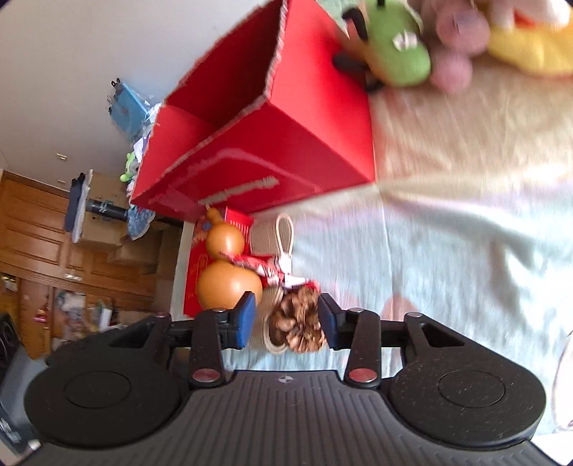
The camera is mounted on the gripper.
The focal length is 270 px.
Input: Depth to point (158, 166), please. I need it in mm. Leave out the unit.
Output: 314
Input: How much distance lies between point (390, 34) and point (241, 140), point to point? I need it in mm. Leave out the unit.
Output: 146
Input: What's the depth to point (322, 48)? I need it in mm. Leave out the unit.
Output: 183
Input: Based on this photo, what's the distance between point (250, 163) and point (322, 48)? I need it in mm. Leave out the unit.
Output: 120
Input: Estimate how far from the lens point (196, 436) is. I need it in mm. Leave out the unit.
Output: 37
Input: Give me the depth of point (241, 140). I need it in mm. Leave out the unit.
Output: 165
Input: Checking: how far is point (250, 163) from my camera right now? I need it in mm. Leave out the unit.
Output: 196
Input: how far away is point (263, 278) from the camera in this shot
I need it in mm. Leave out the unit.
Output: 222
